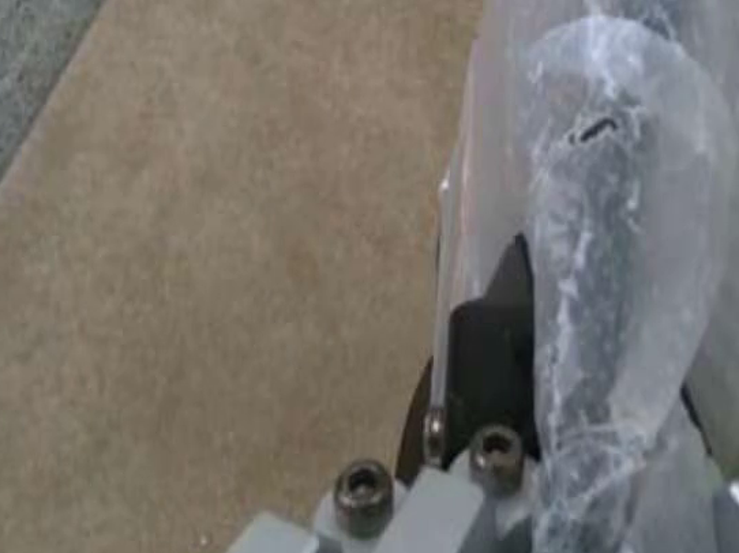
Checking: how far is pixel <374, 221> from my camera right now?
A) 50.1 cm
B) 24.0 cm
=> A
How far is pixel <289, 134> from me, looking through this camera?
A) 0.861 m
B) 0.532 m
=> B
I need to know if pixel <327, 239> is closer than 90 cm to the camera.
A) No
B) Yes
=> B
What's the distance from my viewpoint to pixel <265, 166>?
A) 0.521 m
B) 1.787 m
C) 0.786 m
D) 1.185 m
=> A
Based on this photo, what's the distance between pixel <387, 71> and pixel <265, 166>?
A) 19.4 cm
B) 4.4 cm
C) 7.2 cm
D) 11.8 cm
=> D
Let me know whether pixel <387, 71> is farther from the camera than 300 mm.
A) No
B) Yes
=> B
